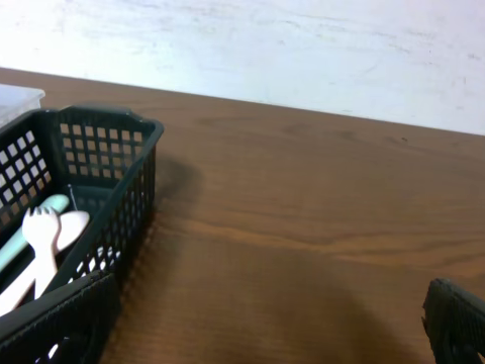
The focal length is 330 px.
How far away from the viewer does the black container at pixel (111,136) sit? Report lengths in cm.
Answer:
35 cm
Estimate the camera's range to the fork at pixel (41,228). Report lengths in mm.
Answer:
291 mm
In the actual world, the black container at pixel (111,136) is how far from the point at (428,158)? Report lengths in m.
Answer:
0.44 m
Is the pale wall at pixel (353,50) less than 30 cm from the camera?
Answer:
no
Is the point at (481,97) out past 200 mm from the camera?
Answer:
yes
